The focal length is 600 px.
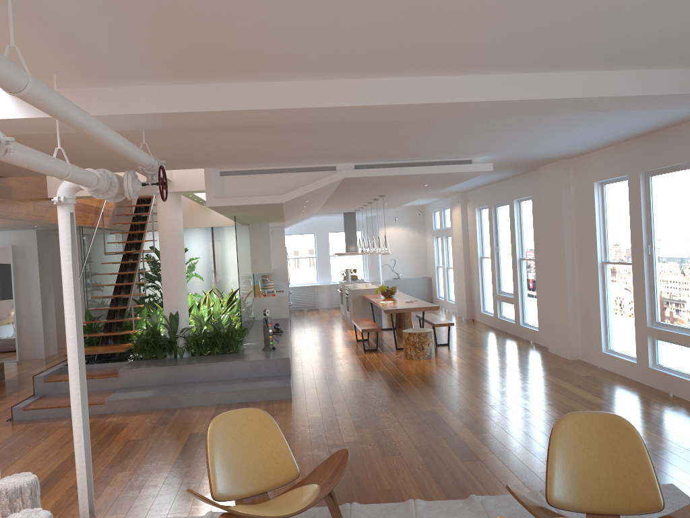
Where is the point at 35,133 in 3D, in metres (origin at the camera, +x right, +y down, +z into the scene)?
(-2.15, -0.87, 4.14)

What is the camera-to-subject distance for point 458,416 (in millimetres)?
5833

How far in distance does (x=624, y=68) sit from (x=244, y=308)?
676 cm

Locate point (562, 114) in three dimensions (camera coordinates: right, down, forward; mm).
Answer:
(1805, -1197, 4949)

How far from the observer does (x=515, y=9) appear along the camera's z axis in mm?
2834

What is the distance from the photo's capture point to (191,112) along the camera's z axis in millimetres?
3785

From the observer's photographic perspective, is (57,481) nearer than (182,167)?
Yes

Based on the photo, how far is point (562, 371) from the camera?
7.48 meters

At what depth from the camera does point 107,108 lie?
3722 mm

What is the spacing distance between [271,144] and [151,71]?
216 cm

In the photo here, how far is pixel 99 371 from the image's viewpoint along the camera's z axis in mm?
7588

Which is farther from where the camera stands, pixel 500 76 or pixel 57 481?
pixel 57 481

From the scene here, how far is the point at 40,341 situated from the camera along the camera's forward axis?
35.8 feet

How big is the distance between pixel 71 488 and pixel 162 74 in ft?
10.5

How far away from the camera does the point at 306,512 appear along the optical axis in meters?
3.91

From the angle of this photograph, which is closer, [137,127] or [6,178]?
[137,127]

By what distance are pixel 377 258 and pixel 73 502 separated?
13157 millimetres

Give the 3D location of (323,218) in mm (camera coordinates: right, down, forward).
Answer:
(-587, -1128, 16529)

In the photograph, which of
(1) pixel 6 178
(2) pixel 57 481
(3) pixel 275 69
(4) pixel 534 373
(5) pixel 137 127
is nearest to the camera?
(3) pixel 275 69

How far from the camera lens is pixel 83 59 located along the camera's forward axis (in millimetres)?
3189

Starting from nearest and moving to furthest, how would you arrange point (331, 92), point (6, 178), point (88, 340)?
1. point (331, 92)
2. point (6, 178)
3. point (88, 340)

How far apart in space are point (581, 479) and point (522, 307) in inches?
285

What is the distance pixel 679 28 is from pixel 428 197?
10397mm
